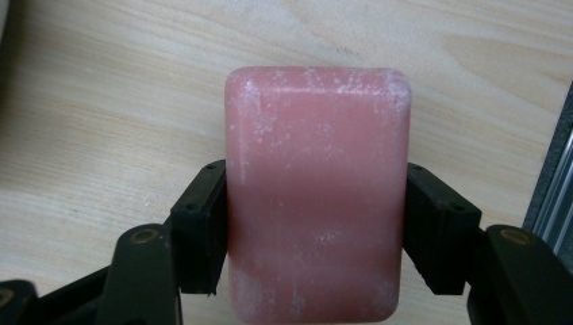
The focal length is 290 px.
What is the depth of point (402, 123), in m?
0.075
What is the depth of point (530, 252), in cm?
6.1
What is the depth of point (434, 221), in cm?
7.2
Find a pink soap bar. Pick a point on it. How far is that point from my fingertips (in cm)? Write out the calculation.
Where the fingertips would meet: at (309, 179), depth ≈ 11.2 cm
Pink soap bar: at (319, 118), depth ≈ 7.4 cm
Ahead = object depth - fingertip depth = 7.4 - 11.2 = -3.8 cm
Right of the fingertips ≈ 0.0 cm
Down from the fingertips ≈ -1.8 cm
Straight-line distance = √(ahead² + right² + down²) = √((-3.8)² + 0.0² + (-1.8)²) = 4.2 cm
